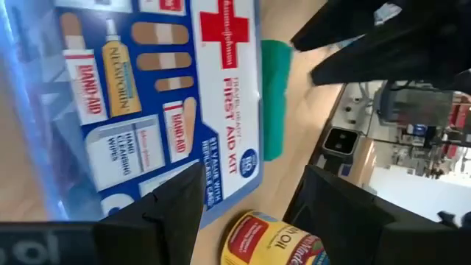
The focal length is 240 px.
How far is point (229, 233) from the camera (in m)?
0.23
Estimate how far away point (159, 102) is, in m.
0.11
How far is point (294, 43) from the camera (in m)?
0.19
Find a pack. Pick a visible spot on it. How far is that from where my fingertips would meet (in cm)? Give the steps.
Where the fingertips would meet: at (259, 176), depth: about 11.0 cm
Pack: at (170, 88), depth: about 11.4 cm
Ahead = object depth - fingertip depth = 11.4 - 11.0 = 0.4 cm
Right of the fingertips: about -4.2 cm
Down from the fingertips: about -4.1 cm
Straight-line distance = sqrt(ahead^2 + right^2 + down^2) = sqrt(0.4^2 + (-4.2)^2 + (-4.1)^2) = 5.9 cm
